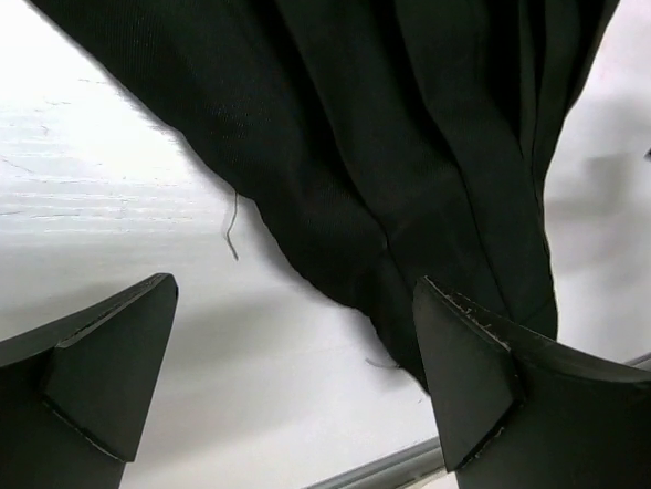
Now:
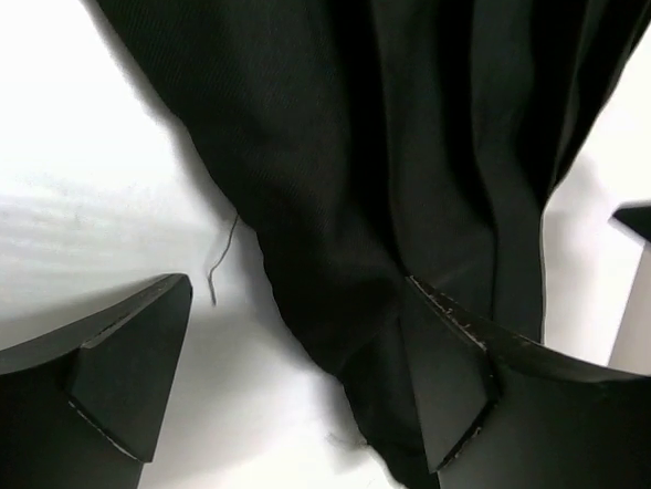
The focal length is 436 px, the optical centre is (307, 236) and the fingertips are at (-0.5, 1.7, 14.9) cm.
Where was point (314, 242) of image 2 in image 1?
[293, 199]
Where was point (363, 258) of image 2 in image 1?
[337, 207]
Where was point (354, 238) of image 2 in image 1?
[324, 193]
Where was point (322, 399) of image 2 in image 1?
[353, 329]
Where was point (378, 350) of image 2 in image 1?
[380, 279]
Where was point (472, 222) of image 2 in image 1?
[435, 162]
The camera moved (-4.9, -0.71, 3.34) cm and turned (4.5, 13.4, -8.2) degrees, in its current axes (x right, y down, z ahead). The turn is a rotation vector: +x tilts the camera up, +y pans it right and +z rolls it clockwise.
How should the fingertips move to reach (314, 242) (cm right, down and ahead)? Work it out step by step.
In image 1: (293, 199)
Lens distortion: small
Corrected for the turn = (293, 199) rotated by (-4.5, -13.4, 8.2) degrees = (192, 224)
Disparity in x = 192 - 314 = -122 px
Pixels from centre = 192 - 307 = -115 px
Depth = (focal length * move right - pixels from centre * move ahead) / disparity = (436 * (-4.9) - (-115) * 3.34) / (-122) = (-2136.4 - (-384.1)) / (-122) = -1752.3 / (-122) = 14.4 cm
Right of the camera = (x - centre x) * depth / focal length = (314 - 307) * 14.4 / 436 = 0.2 cm
Down from the camera = (y - centre y) * depth / focal length = (242 - 236) * 14.4 / 436 = 0.2 cm
From the fingertips = (right, down, depth) - fingertips = (0.2, 0.2, 14.4) - (-0.5, 1.7, 14.9) = (0.7, -1.5, -0.5) cm
If I closed now, would that point be between the fingertips? maybe
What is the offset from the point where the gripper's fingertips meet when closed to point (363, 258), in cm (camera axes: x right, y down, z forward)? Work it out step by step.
In image 1: (337, 207)
Lens distortion: small
Corrected for the turn = (337, 207) rotated by (-4.5, -13.4, 8.2) degrees = (236, 238)
Disparity in x = 236 - 363 = -127 px
Pixels from centre = 236 - 307 = -71 px
Depth = (focal length * move right - pixels from centre * move ahead) / disparity = (436 * (-4.9) - (-71) * 3.34) / (-127) = (-2136.4 - (-237.14)) / (-127) = -1899.26 / (-127) = 15.0 cm
Right of the camera = (x - centre x) * depth / focal length = (363 - 307) * 15.0 / 436 = 1.9 cm
Down from the camera = (y - centre y) * depth / focal length = (258 - 236) * 15.0 / 436 = 0.8 cm
From the fingertips = (right, down, depth) - fingertips = (1.9, 0.8, 15.0) - (-0.5, 1.7, 14.9) = (2.4, -0.9, 0.1) cm
If I closed now, would that point be between the fingertips? maybe
